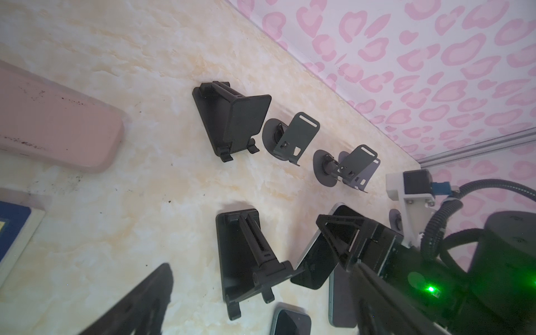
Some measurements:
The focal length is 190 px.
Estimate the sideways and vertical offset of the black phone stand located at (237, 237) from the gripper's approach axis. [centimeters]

left: 3.2 centimeters, down: 12.5 centimeters

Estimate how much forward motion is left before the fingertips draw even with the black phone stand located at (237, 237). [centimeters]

14.4 centimeters

